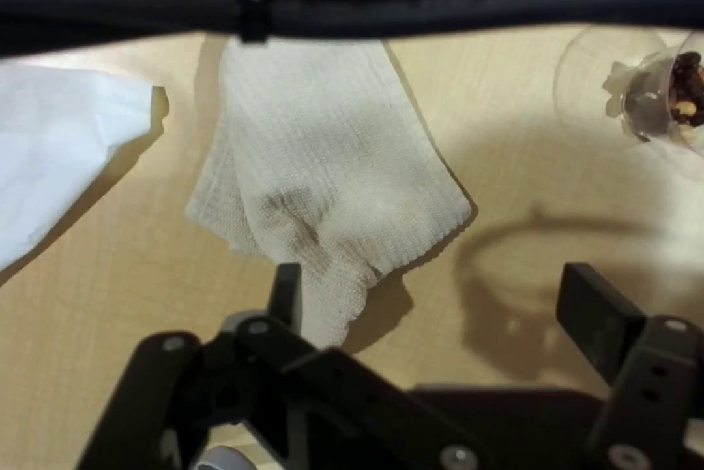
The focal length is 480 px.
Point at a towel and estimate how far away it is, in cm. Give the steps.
Position in the image: (341, 163)
Edge pixels: (221, 61), (412, 262)
Apparent span = sqrt((412 - 221)^2 + (262 - 61)^2) = 277 px
Real span ≈ 17.4 cm
Distance from the camera = focal length * real span / apparent span = 480 * 17.4 / 277 = 30.2 cm
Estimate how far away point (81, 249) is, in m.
0.334
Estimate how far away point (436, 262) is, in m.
0.353
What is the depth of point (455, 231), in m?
0.350
